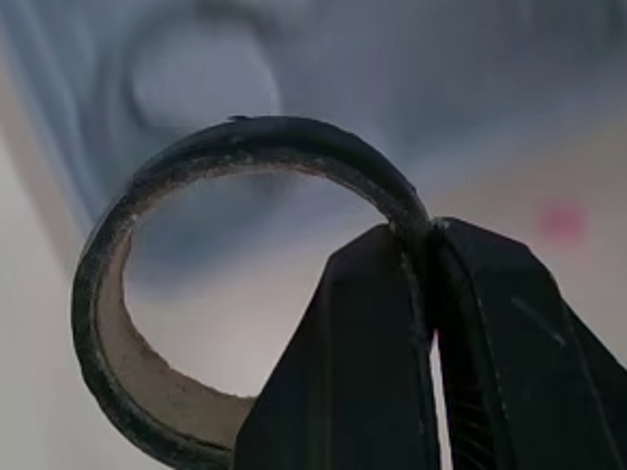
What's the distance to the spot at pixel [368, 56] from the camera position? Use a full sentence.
Seen from the camera, the spot at pixel [368, 56] lies at a depth of 14.5 centimeters.
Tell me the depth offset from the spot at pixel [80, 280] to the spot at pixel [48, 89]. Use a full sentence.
The spot at pixel [48, 89] is farther from the camera than the spot at pixel [80, 280] by 5.6 centimeters.
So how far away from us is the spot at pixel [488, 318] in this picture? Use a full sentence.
The spot at pixel [488, 318] appears at a camera distance of 7.4 centimeters.
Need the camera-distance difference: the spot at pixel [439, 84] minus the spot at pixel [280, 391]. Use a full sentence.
From the viewpoint, the spot at pixel [439, 84] is farther than the spot at pixel [280, 391] by approximately 7.4 centimeters.
